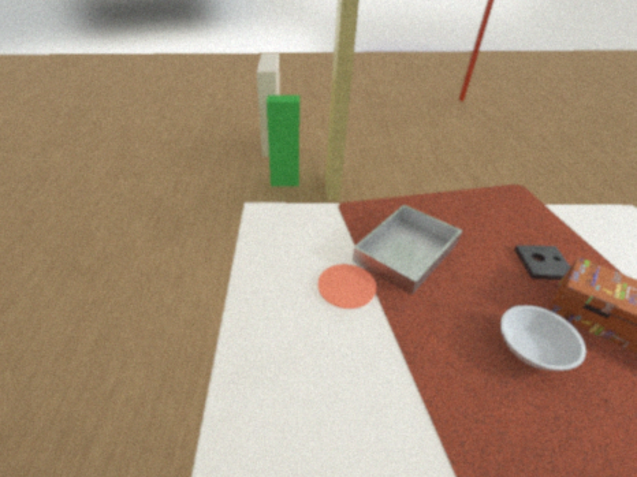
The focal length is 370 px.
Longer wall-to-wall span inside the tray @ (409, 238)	14.8 centimeters
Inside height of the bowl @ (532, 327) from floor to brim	2.7 centimeters
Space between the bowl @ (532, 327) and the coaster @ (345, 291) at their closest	16.8 centimeters
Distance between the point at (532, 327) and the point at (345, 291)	25.7 centimeters
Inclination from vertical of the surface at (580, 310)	0°
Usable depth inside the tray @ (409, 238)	2.7 centimeters
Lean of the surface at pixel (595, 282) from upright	90°
